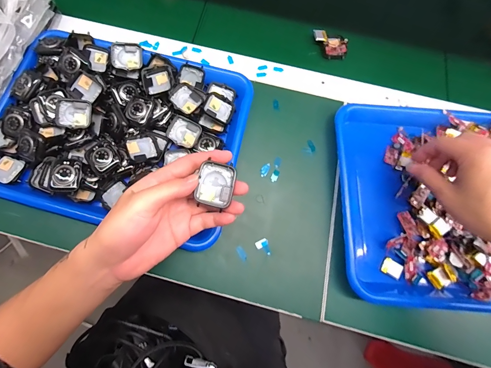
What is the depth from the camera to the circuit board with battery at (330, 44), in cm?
44.8
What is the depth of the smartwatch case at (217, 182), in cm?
27.4
